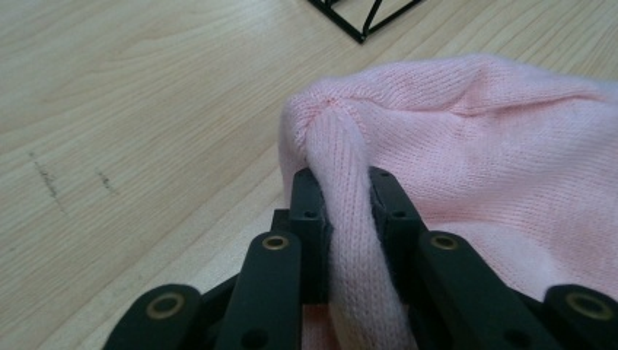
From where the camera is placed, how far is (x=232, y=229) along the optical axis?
141 mm

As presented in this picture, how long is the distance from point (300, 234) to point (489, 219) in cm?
8.4

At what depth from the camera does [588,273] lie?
0.108m

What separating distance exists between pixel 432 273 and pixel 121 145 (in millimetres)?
154

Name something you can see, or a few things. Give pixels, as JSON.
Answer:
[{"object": "pink beanie", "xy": [467, 146]}]

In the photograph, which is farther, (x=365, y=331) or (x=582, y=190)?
(x=582, y=190)

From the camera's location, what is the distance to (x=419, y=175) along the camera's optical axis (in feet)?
0.400

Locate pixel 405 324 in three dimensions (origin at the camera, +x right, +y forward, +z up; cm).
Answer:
(2.2, 7.3, -3.5)

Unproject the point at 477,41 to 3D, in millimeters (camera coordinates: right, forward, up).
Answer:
(98, 183, 78)

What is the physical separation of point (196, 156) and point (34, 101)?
96 millimetres

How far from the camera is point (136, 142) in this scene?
0.157 metres

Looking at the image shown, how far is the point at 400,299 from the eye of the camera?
0.077m

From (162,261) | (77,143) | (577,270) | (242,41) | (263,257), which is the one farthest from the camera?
(242,41)

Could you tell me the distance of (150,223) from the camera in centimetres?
14.1

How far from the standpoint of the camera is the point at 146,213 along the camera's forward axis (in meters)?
0.143

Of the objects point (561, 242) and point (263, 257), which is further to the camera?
point (561, 242)

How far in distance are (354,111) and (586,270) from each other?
0.320ft

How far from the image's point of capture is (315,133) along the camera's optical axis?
101 millimetres
